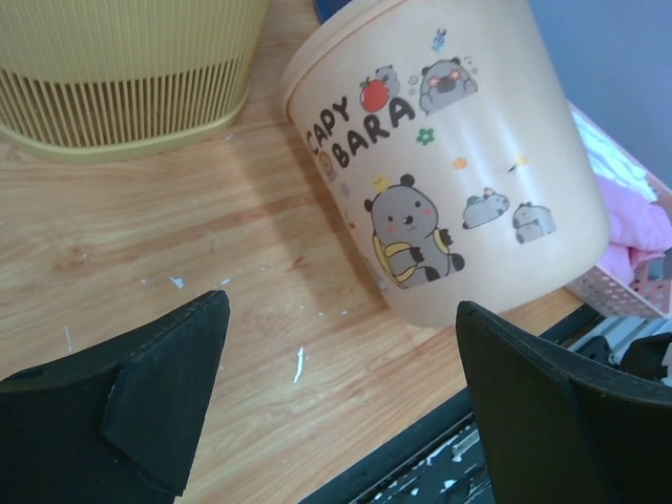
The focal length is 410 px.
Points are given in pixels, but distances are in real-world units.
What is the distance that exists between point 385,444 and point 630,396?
1.294 feet

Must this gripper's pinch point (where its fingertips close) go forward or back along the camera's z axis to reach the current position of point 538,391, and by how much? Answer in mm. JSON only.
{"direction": "back", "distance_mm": 63}

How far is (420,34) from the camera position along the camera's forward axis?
0.899 feet

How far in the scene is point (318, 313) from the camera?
0.42 meters

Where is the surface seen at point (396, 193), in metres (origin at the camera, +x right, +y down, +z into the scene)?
(0.040, -0.046, 0.304)

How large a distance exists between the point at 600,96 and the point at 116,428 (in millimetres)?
817

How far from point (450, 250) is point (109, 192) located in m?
0.30

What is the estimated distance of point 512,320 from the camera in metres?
0.53

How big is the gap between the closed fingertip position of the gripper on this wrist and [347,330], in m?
0.28

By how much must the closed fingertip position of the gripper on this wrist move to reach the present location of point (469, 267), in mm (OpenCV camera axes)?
(92, -10, 145)

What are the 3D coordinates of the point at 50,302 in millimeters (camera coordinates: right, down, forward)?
(-234, 38, 326)

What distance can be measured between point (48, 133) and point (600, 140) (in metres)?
0.64

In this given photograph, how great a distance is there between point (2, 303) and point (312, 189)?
289 mm

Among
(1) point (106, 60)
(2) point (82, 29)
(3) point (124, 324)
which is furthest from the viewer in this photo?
(3) point (124, 324)

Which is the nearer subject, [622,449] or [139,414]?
[622,449]

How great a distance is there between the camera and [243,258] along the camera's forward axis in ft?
1.31

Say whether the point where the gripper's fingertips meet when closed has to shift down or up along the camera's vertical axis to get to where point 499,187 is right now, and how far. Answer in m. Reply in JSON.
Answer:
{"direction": "up", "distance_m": 0.065}

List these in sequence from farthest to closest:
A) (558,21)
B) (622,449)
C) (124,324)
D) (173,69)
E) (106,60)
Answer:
(558,21) → (124,324) → (173,69) → (106,60) → (622,449)

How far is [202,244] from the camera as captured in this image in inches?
15.23

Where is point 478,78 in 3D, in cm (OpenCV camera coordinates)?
(9.2, -12.0, 27.6)

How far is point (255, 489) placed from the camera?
13.99 inches

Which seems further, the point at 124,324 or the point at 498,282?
the point at 124,324

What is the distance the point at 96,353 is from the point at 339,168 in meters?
0.27

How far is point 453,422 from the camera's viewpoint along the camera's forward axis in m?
0.46

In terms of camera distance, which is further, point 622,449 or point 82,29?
point 82,29

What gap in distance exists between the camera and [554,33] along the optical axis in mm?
700

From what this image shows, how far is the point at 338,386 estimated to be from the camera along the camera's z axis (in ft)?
1.34
